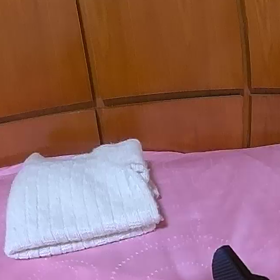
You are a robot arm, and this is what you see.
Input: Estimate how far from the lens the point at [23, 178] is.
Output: Roughly 41.4cm from the viewpoint.
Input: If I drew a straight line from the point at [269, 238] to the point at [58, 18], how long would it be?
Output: Close to 60.1cm.
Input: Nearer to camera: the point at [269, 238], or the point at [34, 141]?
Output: The point at [269, 238] is the nearer one.
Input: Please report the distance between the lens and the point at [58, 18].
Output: Roughly 55.6cm from the viewpoint.
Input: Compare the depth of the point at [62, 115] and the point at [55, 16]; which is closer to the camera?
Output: The point at [55, 16] is nearer the lens.
